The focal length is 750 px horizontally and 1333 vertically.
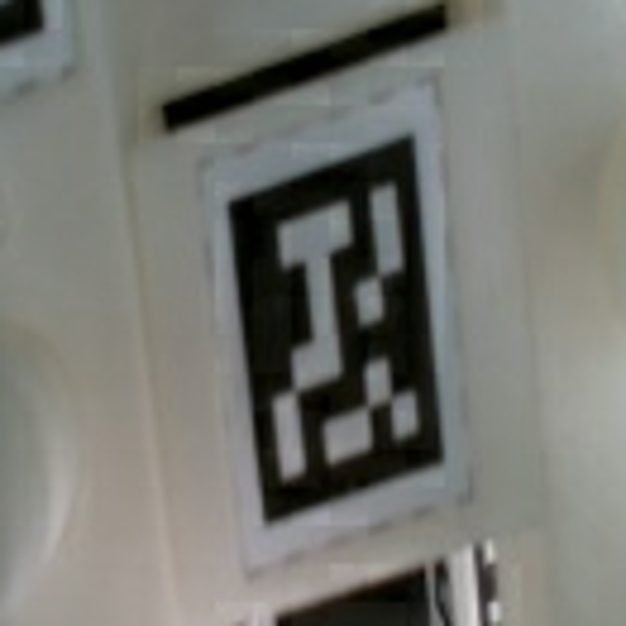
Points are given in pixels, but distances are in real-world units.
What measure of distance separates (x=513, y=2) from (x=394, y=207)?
17 millimetres

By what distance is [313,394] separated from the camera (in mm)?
84

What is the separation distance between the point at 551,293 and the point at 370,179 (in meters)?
0.02

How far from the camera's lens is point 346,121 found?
0.08 m

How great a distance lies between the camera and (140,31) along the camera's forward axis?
0.284ft

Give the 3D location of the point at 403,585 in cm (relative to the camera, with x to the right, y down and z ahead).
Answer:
(2.4, 4.1, 20.0)

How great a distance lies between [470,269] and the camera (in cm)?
8.3

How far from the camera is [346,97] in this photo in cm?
8.1

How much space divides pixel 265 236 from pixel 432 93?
0.02 metres

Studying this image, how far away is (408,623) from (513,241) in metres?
0.13

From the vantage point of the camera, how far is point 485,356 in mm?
84

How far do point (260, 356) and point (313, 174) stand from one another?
0.01 m

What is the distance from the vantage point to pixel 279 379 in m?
0.08

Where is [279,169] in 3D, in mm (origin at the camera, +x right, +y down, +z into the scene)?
(-4, -9, 81)

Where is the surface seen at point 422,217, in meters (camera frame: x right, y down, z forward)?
(0.012, -0.006, 0.083)

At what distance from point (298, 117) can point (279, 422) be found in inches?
0.75

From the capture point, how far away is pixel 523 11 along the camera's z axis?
0.08 meters

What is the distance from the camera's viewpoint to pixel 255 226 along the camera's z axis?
0.269 ft
